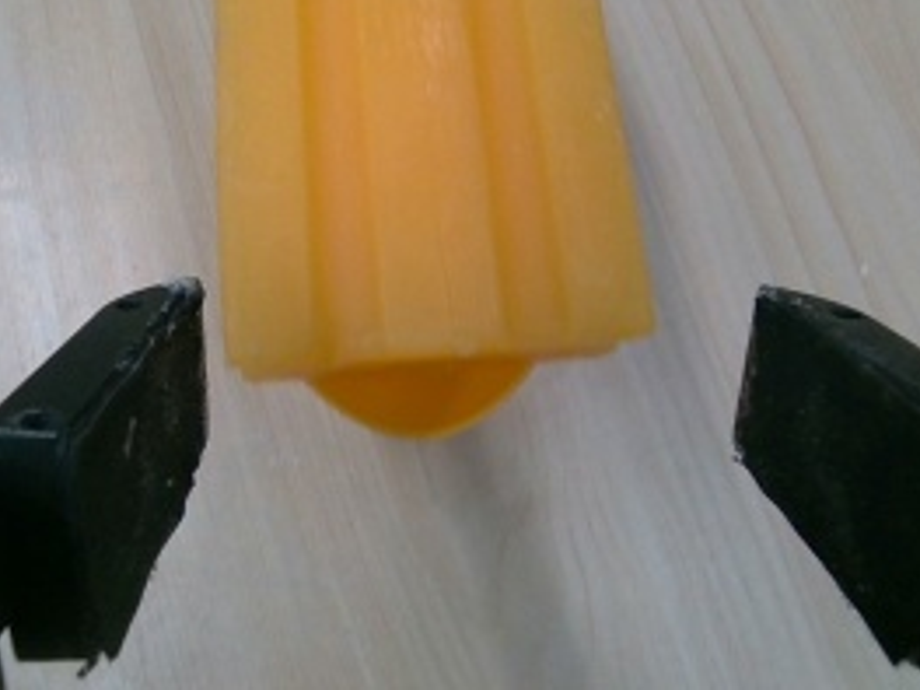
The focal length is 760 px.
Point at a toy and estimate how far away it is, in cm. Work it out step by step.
Position in the image: (421, 113)
Opposite edges: (217, 145), (623, 139)
Span in the image = √((623 - 217)² + (145 - 139)²) = 406 px
Actual span ≈ 7.0 cm
Depth = focal length · actual span / span in the image = 760 · 7.0 / 406 = 13.1 cm
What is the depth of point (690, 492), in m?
0.202
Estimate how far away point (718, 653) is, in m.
0.193
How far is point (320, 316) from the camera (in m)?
0.124
